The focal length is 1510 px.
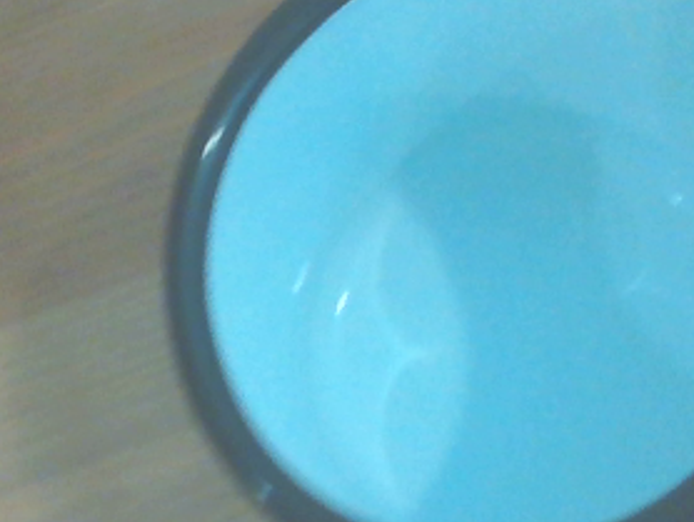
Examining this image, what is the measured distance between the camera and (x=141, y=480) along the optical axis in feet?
0.93

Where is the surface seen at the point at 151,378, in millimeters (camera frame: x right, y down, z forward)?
(-37, 22, 286)

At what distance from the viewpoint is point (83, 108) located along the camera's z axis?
301mm

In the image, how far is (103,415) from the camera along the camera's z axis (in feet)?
0.94

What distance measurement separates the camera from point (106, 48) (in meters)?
0.30

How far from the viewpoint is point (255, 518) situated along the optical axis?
0.28 m

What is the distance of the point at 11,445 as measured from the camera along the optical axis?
288mm

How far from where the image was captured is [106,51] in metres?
0.30

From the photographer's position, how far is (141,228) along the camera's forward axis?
29.3cm

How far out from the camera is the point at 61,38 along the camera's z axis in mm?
305
